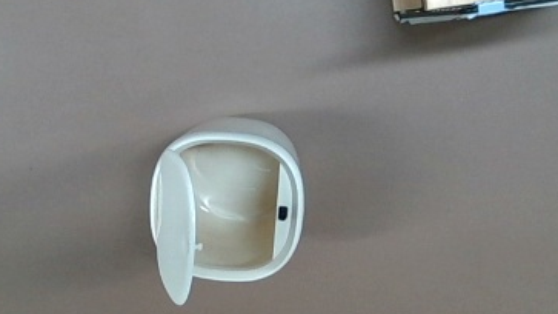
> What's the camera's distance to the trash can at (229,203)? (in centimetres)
61.0
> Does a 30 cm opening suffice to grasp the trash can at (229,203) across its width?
yes
